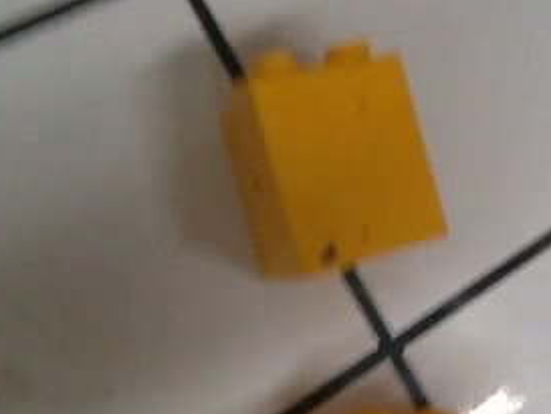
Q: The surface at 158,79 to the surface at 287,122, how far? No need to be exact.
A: 0.04 metres
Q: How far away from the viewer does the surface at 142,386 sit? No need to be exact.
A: 0.17 metres
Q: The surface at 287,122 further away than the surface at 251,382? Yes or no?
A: No
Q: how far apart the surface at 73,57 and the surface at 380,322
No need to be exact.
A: 0.09 metres
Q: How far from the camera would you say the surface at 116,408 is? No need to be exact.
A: 0.17 metres
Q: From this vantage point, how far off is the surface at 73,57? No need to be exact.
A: 0.17 metres
